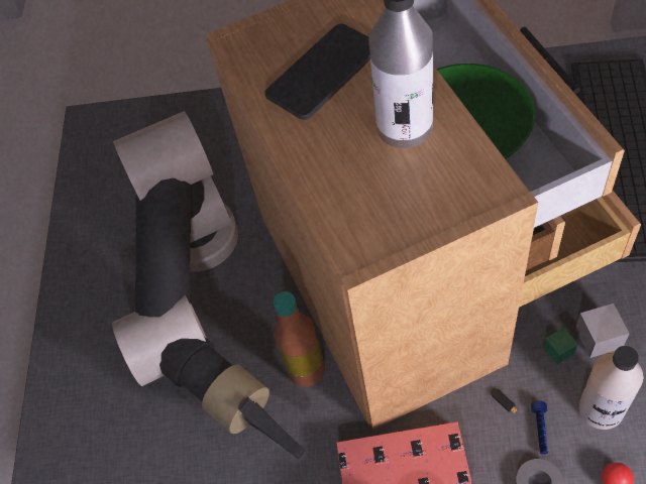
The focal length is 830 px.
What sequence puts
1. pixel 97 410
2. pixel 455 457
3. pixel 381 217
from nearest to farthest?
pixel 381 217, pixel 455 457, pixel 97 410

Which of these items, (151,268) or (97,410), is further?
(97,410)

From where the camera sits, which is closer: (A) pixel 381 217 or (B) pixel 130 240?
(A) pixel 381 217

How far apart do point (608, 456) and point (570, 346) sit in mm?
166

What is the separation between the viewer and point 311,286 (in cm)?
117.6

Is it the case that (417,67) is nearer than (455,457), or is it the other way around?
(417,67)

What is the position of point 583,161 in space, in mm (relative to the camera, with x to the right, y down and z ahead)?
(320, -98, 1014)

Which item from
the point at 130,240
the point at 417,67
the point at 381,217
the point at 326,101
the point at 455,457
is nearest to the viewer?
the point at 417,67

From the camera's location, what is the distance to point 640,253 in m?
1.338

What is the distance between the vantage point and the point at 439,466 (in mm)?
1172

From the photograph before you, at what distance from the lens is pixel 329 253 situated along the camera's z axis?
2.958 ft

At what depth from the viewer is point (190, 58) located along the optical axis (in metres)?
2.747

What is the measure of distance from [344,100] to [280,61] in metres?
0.111

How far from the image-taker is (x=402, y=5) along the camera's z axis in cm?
80.7

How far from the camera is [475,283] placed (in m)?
1.000

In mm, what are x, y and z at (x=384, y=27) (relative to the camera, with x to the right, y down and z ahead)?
(62, -217, 836)

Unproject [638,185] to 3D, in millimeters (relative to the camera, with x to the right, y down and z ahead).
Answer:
(536, -97, 1406)

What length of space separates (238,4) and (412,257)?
2179 mm

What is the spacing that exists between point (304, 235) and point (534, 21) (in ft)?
6.354

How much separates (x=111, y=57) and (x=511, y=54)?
2.001m

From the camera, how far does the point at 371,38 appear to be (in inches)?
33.77

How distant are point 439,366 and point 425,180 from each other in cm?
33.4

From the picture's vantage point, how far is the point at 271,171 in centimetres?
104.3
